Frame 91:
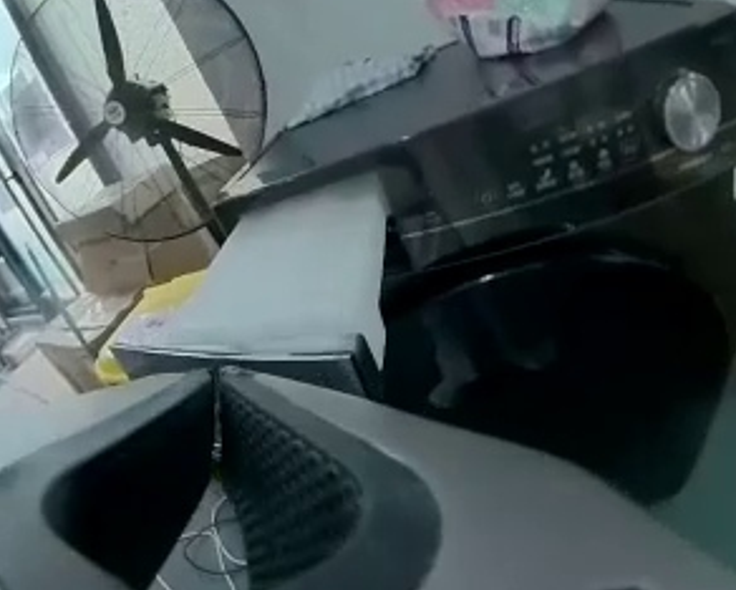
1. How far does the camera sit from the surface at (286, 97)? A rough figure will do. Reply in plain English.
Its depth is about 1.02m.
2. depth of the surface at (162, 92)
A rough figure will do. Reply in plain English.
About 0.77m.
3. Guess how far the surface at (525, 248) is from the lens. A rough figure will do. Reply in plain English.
About 0.37m.
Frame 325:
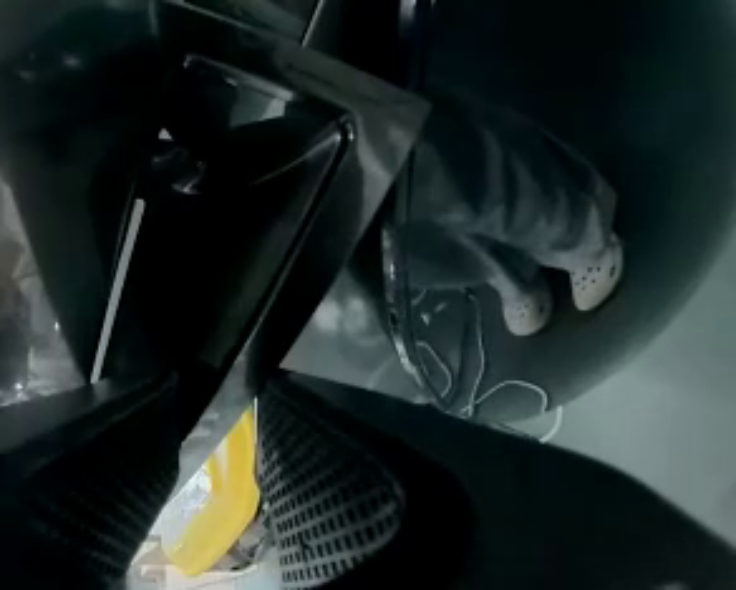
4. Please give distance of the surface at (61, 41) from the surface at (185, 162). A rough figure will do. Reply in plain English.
Roughly 0.04m.
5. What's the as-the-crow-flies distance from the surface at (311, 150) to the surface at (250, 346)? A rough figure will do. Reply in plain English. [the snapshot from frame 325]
Straight line: 0.05m.
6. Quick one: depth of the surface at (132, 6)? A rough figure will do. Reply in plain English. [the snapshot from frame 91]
Close to 0.62m.
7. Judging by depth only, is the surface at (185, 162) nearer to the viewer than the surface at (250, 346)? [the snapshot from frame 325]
yes
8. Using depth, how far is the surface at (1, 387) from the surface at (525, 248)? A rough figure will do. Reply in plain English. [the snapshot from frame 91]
It comes to 2.92m.
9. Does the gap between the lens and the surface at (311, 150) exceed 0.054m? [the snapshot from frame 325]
yes
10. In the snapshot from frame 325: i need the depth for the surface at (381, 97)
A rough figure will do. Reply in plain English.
Approximately 0.07m.
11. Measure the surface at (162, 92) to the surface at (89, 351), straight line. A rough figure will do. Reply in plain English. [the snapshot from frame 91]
Somewhere around 0.81m.
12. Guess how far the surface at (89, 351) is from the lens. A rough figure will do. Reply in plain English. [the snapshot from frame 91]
It's about 0.97m away.
